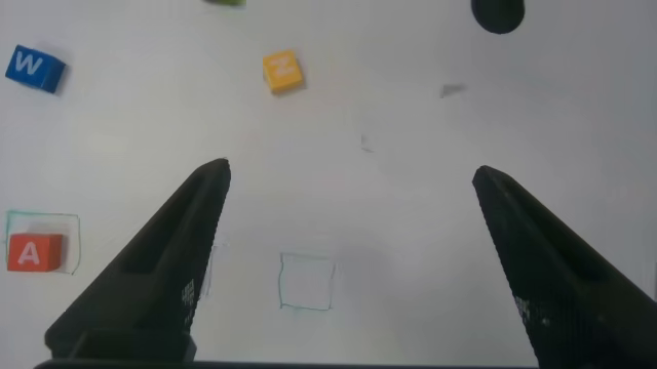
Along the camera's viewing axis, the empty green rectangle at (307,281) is 307 millimetres out.
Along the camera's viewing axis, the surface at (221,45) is 308 millimetres out.
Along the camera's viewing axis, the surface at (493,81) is 338 millimetres out.
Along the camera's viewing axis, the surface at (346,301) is 310 millimetres out.
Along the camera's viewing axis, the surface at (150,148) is 297 millimetres out.
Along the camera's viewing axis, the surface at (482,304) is 324 millimetres out.
